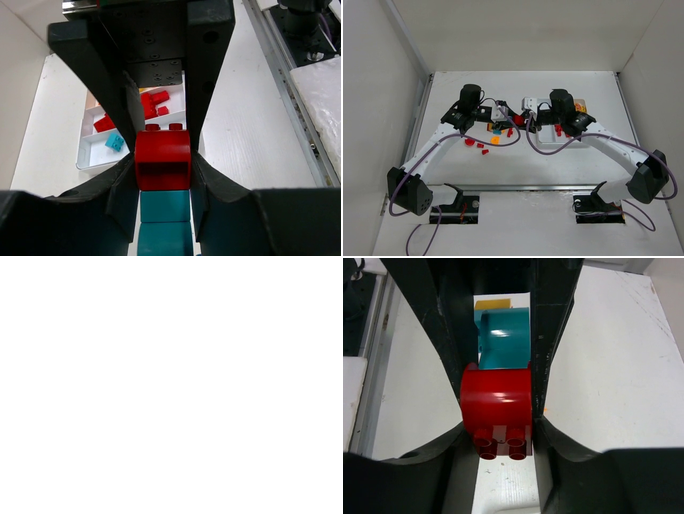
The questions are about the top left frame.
I'm about to grab the red brick at column 162, row 160. How wide is it?
[A] 1.9 centimeters
[B] 0.6 centimeters
[C] 3.2 centimeters
[D] 1.1 centimeters
-> [C] 3.2 centimeters
Camera-to-white tray at column 84, row 154 range?
[A] 48.6 centimeters
[B] 24.0 centimeters
-> [A] 48.6 centimeters
distance from camera to the red brick at column 162, row 160?
[A] 2.6 centimeters
[B] 12.0 centimeters
[C] 5.5 centimeters
[D] 25.8 centimeters
-> [B] 12.0 centimeters
Measure the red brick at column 162, row 160 to the white tray at column 84, row 154, straight line.
[A] 64.2 centimeters
[B] 27.4 centimeters
[C] 41.9 centimeters
-> [C] 41.9 centimeters
